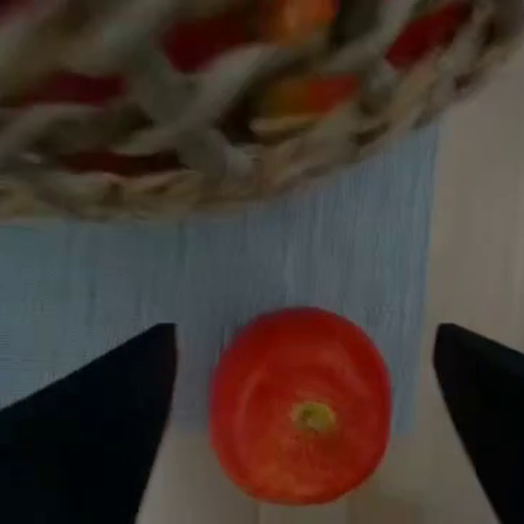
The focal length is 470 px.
**Question:** After going 100 millimeters forward, am I still short of the red fruit near (300, 403)? Answer yes or no.
**Answer:** no

